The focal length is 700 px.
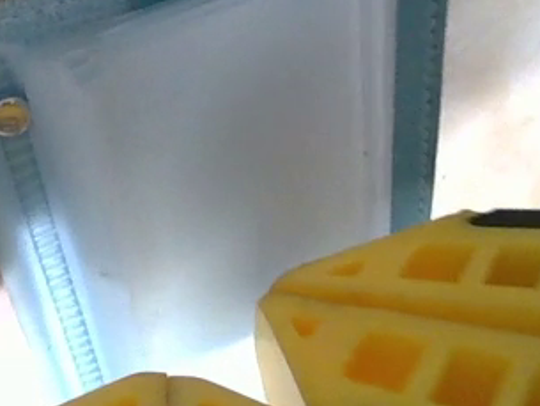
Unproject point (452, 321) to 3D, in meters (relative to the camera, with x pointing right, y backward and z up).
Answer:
(0.026, -0.106, -0.017)

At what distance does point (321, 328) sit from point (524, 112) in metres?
0.11

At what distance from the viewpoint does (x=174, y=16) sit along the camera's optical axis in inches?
4.03

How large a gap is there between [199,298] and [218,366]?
19 millimetres

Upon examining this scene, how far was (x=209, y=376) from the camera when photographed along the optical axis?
14.1 centimetres

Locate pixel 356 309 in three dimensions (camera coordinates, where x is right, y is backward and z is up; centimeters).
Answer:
(1.3, -11.2, -1.6)

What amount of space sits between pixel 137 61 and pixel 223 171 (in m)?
0.03

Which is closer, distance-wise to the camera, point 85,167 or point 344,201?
point 85,167

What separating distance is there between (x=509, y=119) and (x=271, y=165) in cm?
8.9

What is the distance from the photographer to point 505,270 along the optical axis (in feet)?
0.37

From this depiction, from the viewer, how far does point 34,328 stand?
0.11 m

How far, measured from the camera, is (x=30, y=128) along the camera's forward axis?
0.314 feet

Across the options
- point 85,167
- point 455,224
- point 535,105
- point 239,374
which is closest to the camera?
point 85,167

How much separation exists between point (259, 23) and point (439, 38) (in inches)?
1.64

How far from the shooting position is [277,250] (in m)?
0.14

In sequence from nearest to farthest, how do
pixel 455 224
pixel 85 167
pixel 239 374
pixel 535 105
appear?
pixel 85 167 < pixel 455 224 < pixel 239 374 < pixel 535 105

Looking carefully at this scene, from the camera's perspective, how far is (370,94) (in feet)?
0.43

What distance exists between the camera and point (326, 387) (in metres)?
0.10

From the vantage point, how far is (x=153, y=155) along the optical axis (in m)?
0.11

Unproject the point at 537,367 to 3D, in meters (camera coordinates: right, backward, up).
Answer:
(0.032, -0.092, -0.020)

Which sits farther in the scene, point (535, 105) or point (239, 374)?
point (535, 105)

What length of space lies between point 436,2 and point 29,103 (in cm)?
7.8

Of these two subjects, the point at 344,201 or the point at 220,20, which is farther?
the point at 344,201
